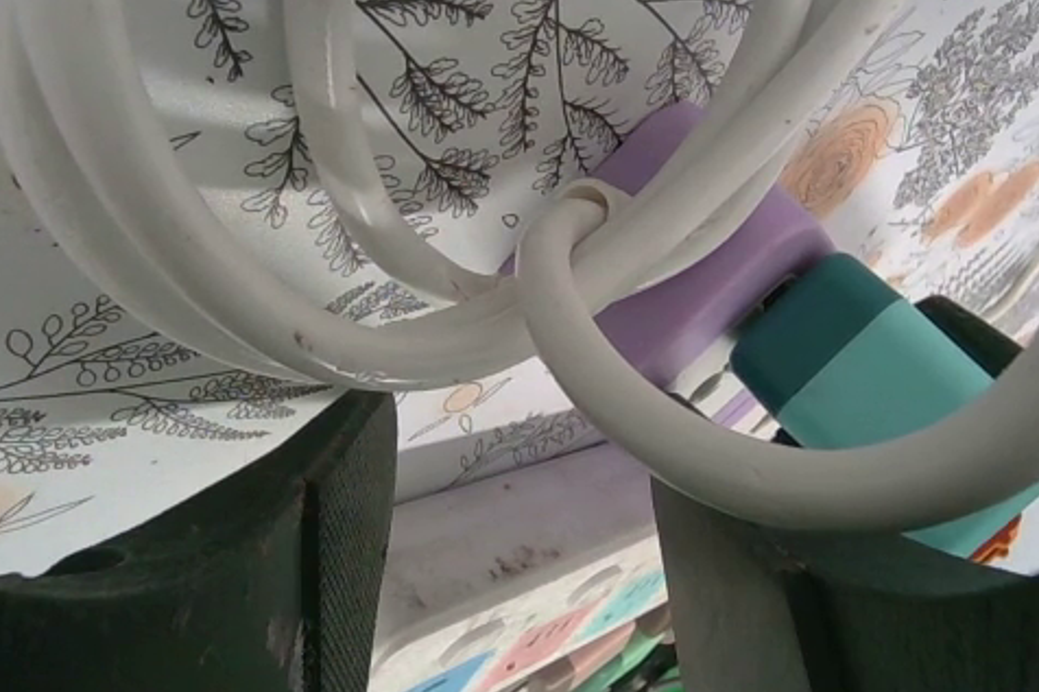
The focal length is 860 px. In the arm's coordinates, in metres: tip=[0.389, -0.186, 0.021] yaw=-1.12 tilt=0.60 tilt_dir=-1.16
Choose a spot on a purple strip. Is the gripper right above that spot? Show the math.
Purple strip: pixel (699, 273)
Going straight down, the gripper lands at: (466, 338)
Error right in the image ≈ 0.026 m
Error up in the image ≈ 0.029 m
Image right, in the arm's axes = (cos(yaw), sin(yaw)) = (cos(-1.12), sin(-1.12)) = (0.436, -0.900)
Image up, in the arm's axes = (-sin(yaw), cos(yaw)) = (0.900, 0.436)
Move = error right * image right + error up * image up = 0.026 * (0.436, -0.900) + 0.029 * (0.900, 0.436) = (0.037, -0.011) m
New position = tip + move = (0.389, -0.186) + (0.037, -0.011) = (0.426, -0.197) m
Length of the move = sqrt(0.037^2 + (-0.011)^2) = 0.039 m
Lined up (within 0.02 m)? 0.039 >= 0.02, so no
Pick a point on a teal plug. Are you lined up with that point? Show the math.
Teal plug: pixel (869, 372)
Going straight down, the gripper lands at: (466, 338)
Error right in the image ≈ 0.040 m
Error up in the image ≈ 0.021 m (as if seen from straight overhead; perspective puts the point's pixel below the landing spot)
Image right, in the arm's axes = (cos(yaw), sin(yaw)) = (cos(-1.12), sin(-1.12)) = (0.436, -0.900)
Image up, in the arm's axes = (-sin(yaw), cos(yaw)) = (0.900, 0.436)
Move = error right * image right + error up * image up = 0.040 * (0.436, -0.900) + 0.021 * (0.900, 0.436) = (0.036, -0.027) m
New position = tip + move = (0.389, -0.186) + (0.036, -0.027) = (0.425, -0.213) m
Length of the move = sqrt(0.036^2 + (-0.027)^2) = 0.045 m
Lined up (within 0.02 m)? 0.045 >= 0.02, so no
